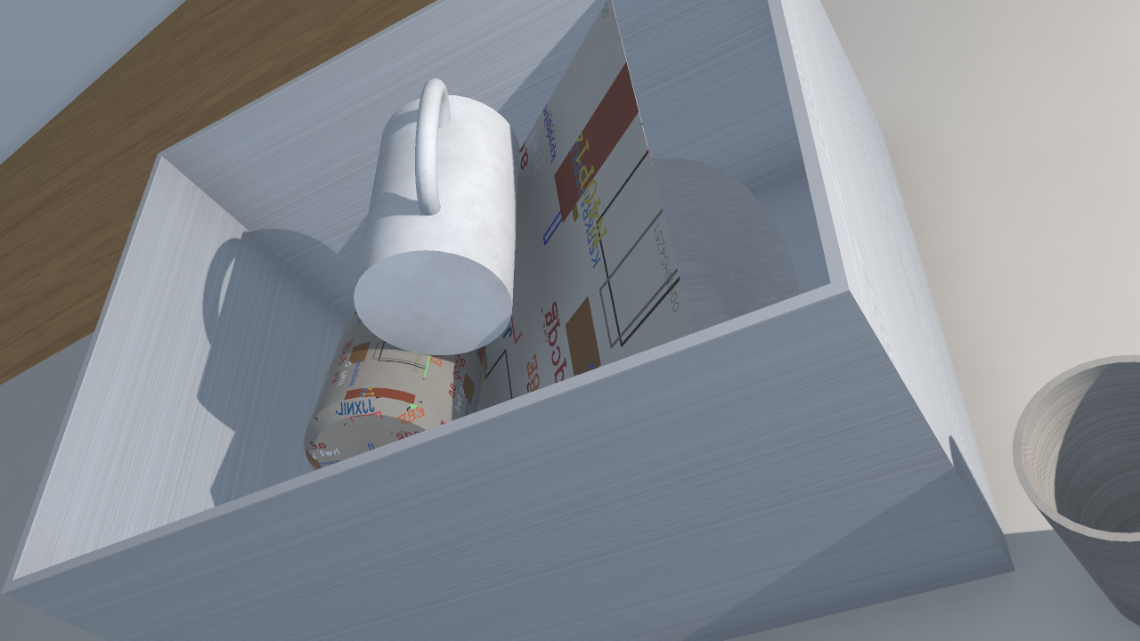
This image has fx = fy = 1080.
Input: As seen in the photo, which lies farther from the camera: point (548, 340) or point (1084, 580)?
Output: point (548, 340)
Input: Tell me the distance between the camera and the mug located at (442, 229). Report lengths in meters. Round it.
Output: 0.50m
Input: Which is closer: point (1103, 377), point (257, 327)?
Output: point (1103, 377)
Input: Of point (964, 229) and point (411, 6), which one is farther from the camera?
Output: point (411, 6)
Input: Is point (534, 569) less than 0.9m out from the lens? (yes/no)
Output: yes
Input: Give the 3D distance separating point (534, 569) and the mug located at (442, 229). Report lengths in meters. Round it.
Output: 0.16m
